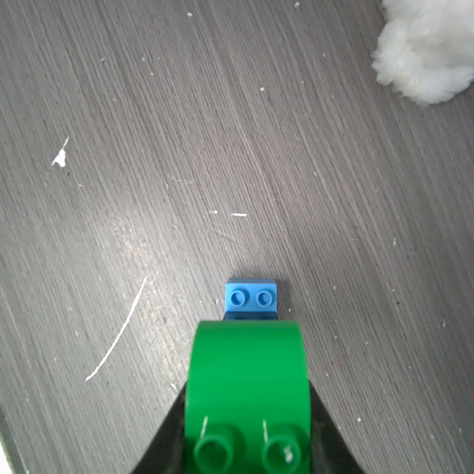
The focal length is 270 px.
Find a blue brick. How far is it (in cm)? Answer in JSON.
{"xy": [249, 295], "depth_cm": 16.2}
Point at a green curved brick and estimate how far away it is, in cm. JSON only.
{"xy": [247, 395], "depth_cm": 6.8}
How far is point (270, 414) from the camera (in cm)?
6.7
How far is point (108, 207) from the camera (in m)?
0.183
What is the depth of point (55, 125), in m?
0.183
